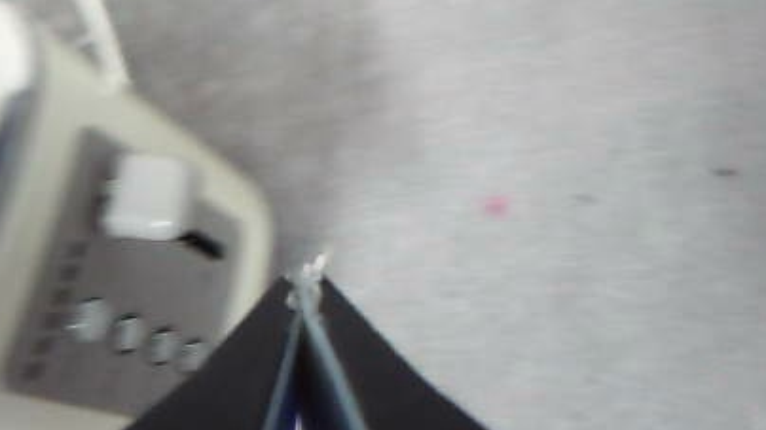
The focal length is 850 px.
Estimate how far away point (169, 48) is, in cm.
47.3
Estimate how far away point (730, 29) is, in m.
0.353
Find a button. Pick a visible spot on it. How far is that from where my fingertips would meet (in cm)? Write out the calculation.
Where the fingertips would meet: pixel (317, 292), depth ≈ 13.4 cm
Button: pixel (90, 319), depth ≈ 27.1 cm
Forward = object depth − fingertip depth = 27.1 − 13.4 = 13.7 cm
Right of the fingertips ≈ -7.2 cm
Down from the fingertips ≈ 3.5 cm
Straight-line distance = √(forward² + right² + down²) = √(13.7² + (-7.2)² + 3.5²) = 15.9 cm
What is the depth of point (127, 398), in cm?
29.2
